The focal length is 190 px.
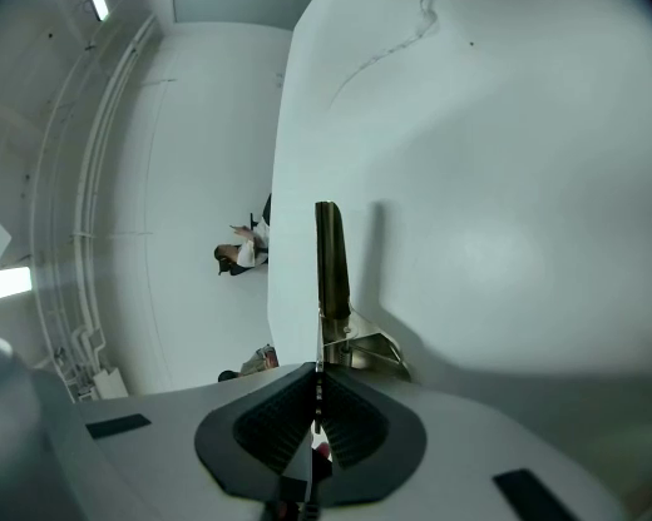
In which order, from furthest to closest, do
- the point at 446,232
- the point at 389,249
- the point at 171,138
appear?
1. the point at 171,138
2. the point at 389,249
3. the point at 446,232

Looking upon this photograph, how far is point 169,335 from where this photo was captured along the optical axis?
1908 mm

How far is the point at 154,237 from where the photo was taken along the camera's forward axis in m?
1.867

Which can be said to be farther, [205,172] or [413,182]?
[205,172]

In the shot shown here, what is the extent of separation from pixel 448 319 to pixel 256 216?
2604 millimetres

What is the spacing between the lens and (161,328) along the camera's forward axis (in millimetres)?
1864

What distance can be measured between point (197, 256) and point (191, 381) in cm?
174.4

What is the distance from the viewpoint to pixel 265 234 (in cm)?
196.5

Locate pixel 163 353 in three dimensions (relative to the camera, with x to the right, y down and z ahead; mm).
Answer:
(-2132, 1221, 1853)

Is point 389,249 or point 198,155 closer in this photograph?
point 389,249

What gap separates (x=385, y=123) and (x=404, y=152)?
1.19 inches

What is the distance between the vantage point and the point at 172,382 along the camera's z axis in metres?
1.863

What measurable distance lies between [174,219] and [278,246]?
2.408 metres

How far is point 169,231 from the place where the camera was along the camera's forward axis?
1948 mm

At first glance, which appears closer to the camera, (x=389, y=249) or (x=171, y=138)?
(x=389, y=249)

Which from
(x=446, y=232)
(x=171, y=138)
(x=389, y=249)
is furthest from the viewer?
(x=171, y=138)

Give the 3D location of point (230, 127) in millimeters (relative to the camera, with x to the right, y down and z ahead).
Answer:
(-1340, -1913, 2206)

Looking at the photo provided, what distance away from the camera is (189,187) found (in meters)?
2.036

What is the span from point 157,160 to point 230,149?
1006 mm

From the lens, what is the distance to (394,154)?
108 millimetres

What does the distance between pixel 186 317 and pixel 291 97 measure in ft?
8.671

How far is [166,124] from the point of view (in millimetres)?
1820

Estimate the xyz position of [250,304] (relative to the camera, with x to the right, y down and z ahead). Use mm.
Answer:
(-1005, 589, 2365)
